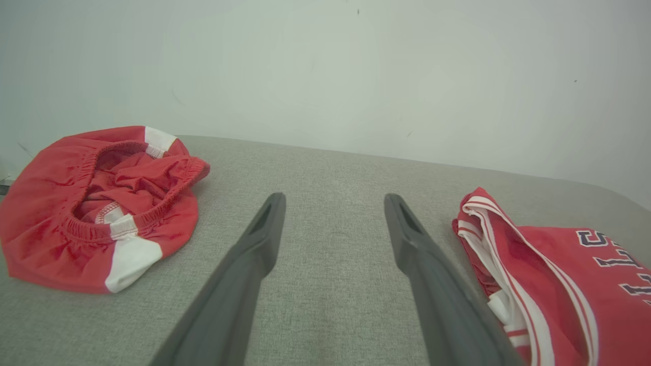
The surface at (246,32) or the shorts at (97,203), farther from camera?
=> The surface at (246,32), by depth.
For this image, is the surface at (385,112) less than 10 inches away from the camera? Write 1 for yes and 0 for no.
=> 0
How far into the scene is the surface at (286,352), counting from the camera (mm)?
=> Around 166 millimeters.
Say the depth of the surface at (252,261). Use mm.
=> I'd estimate 74 millimeters.
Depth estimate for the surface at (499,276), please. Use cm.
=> It's roughly 21.1 centimeters from the lens.
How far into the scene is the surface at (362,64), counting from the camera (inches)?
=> Around 22.0 inches.
